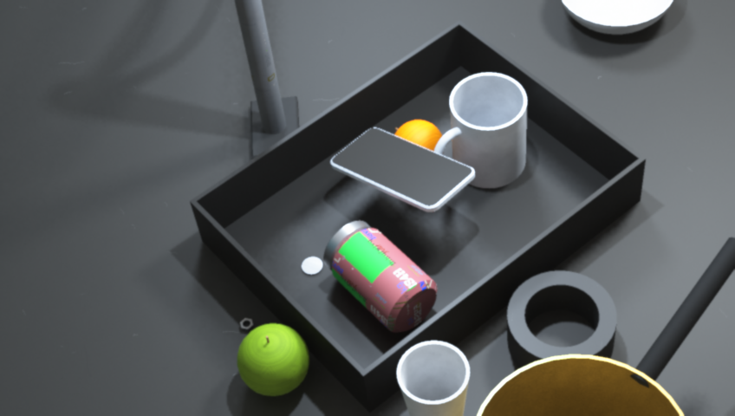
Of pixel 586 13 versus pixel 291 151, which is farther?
pixel 586 13

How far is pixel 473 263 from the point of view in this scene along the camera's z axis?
1443 mm

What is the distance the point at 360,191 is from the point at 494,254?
0.18m

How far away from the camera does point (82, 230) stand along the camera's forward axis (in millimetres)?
1521

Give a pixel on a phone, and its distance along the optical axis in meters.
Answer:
(403, 169), 1.433 meters

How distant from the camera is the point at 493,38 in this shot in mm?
1655

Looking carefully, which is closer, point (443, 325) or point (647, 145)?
point (443, 325)

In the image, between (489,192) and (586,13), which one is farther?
(586,13)

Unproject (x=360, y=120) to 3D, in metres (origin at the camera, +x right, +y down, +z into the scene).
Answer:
(-0.008, -0.104, 1.553)

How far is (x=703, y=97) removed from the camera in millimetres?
1565

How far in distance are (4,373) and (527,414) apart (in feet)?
1.84

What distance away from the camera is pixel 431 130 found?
1.49 meters

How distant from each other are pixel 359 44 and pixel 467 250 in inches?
13.99

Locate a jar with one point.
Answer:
(380, 276)

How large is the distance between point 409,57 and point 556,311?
356 millimetres

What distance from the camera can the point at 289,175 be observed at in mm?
1524

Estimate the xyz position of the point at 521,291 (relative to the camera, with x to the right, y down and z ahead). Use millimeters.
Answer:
(160, 87, 1361)

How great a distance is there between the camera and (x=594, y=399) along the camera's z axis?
1282 millimetres

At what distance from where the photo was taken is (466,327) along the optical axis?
1374 millimetres
